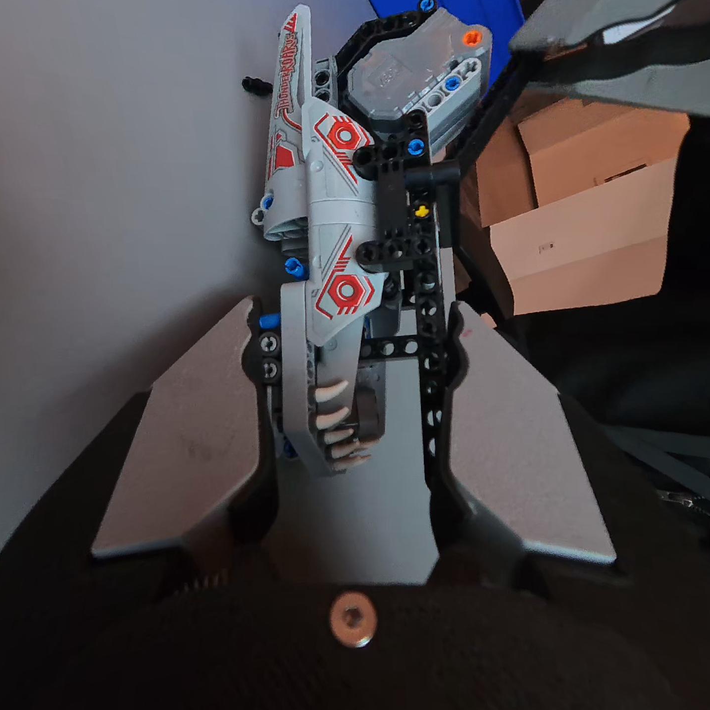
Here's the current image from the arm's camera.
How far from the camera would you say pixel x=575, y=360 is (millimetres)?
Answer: Estimated at 387 mm.
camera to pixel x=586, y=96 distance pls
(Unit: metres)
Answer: About 0.136 m.
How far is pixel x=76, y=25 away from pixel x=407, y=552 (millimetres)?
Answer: Roughly 243 mm.
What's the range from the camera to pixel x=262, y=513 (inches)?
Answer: Pixel x=262, y=513 sits about 3.0 in away.
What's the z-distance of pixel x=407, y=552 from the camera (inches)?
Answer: Somewhere near 8.1 in.
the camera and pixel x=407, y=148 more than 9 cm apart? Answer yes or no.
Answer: yes
